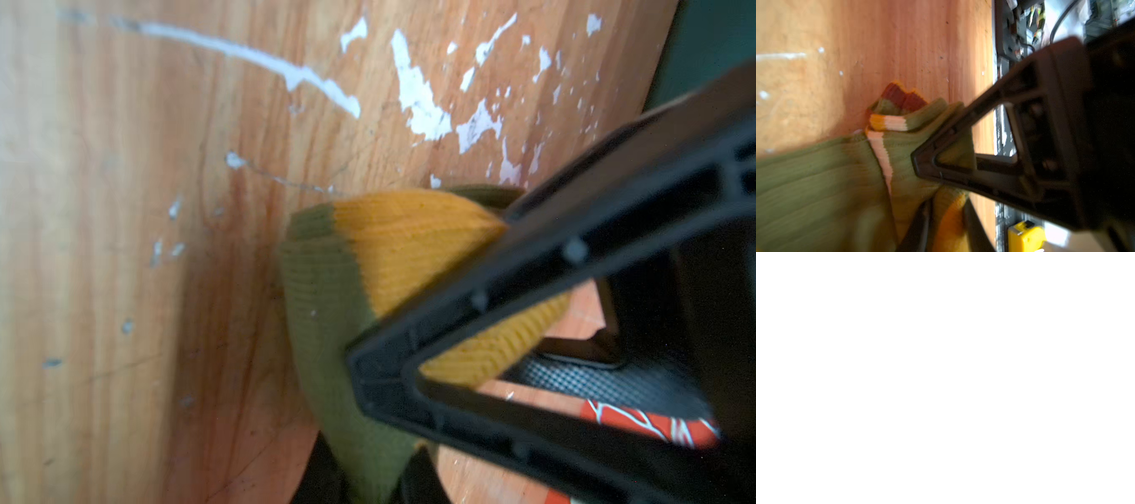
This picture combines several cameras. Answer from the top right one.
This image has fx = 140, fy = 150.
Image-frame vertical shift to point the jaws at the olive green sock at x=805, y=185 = up
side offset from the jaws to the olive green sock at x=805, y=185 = left: 7.4 cm
